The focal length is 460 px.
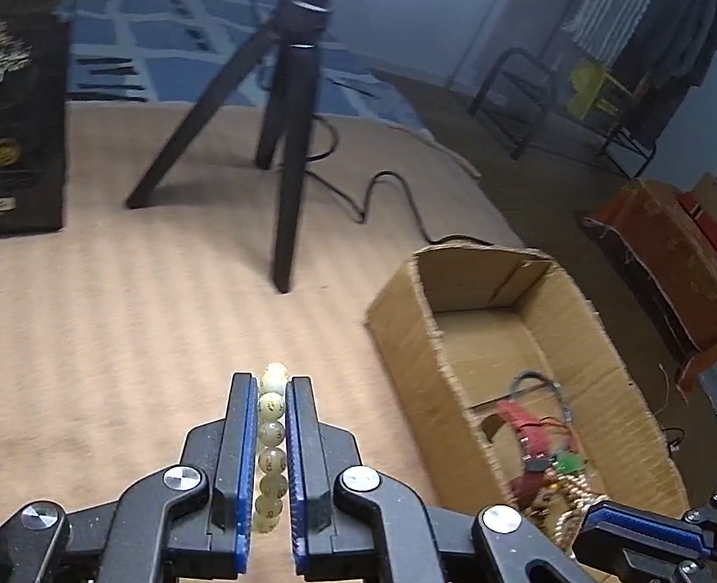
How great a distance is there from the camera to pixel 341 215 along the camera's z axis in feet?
1.257

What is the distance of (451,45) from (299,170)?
195.7 centimetres

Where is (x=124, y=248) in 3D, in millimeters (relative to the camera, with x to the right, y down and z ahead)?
(-146, -27, 261)

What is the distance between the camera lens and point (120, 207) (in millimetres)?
281

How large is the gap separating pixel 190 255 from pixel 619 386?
33.0 cm

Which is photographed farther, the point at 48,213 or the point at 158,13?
the point at 158,13

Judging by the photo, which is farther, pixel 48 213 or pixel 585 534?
pixel 48 213

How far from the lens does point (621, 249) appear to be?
1503mm

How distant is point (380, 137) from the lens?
0.515 m

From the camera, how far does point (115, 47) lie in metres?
0.459

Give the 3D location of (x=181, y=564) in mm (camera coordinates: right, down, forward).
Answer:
(-27, 47, 63)

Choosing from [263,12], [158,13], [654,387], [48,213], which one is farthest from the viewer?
[654,387]

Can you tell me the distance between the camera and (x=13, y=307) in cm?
19.8

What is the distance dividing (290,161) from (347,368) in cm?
13.0

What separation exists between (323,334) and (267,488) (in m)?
0.187

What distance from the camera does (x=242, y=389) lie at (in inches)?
4.43

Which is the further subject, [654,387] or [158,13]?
[654,387]

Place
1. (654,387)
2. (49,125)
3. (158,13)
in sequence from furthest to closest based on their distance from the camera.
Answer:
(654,387) → (158,13) → (49,125)

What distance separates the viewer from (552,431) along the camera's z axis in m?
0.320

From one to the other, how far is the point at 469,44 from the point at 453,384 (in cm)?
210.3

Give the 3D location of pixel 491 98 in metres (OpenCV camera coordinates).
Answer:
(0.718, -0.966, 2.157)

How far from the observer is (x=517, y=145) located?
1.749 meters

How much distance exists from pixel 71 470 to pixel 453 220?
0.403 m
